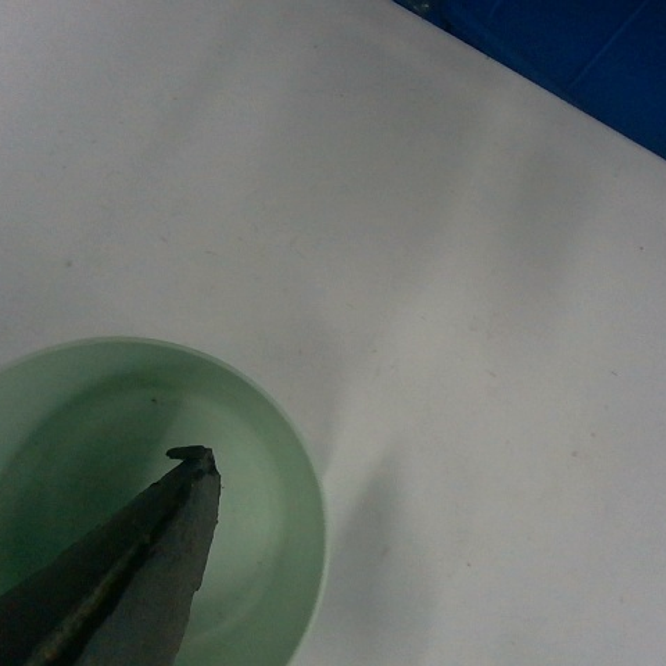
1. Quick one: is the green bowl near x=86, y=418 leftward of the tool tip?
yes
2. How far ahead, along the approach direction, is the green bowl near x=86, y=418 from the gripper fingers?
Looks like 7cm.
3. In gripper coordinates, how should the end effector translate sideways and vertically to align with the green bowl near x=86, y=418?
It's 12cm to the left and 4cm down.
